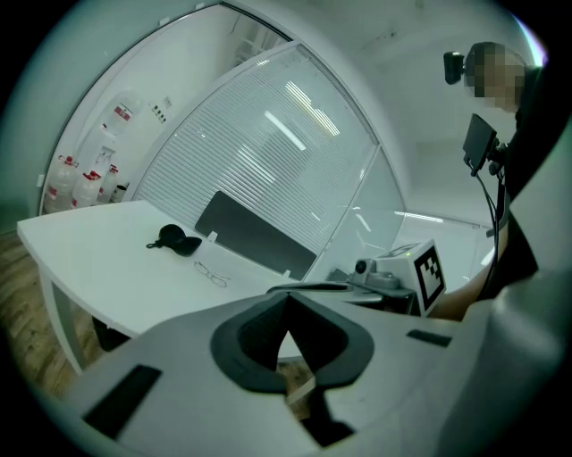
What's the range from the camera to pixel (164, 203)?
around 52.8 cm
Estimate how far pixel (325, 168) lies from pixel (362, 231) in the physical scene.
around 74.6 cm
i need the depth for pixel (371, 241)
around 136.7 cm
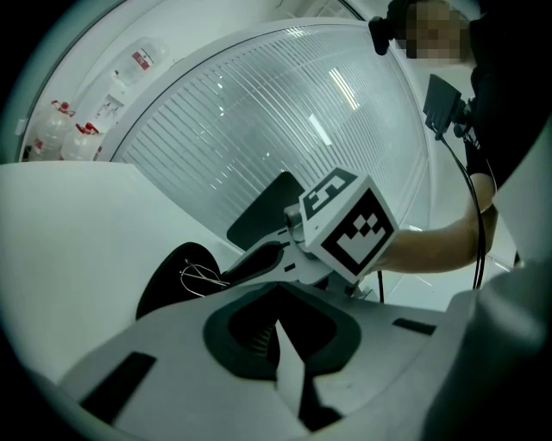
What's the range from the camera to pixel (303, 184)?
around 38.3 cm
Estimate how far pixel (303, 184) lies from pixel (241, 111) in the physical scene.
around 26.4 cm
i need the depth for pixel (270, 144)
around 31.7 cm
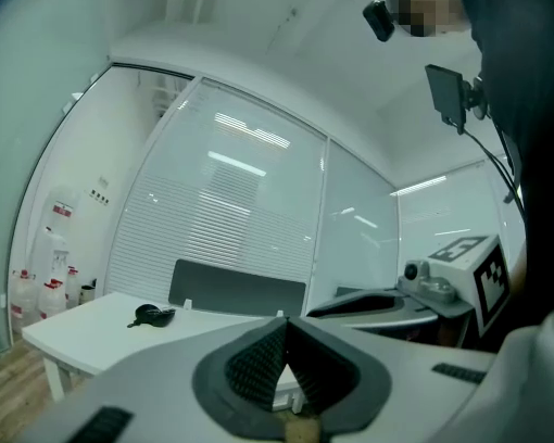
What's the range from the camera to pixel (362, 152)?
around 170.0 cm
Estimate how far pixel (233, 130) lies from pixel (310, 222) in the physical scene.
around 85.3 cm
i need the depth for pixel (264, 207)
around 105.4 cm
